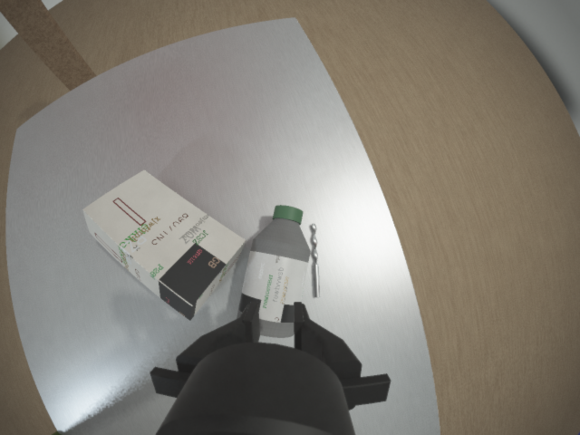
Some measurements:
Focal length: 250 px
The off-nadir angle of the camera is 12°.
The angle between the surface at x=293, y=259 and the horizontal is 25°.
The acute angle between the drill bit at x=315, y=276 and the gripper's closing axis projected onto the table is 88°.
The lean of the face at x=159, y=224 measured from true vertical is 52°.
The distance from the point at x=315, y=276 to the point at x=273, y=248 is 76 millimeters.
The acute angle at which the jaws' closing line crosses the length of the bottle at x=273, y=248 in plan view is 78°.
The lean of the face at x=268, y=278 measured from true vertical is 78°.
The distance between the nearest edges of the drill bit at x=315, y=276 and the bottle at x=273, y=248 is 14 millimeters.
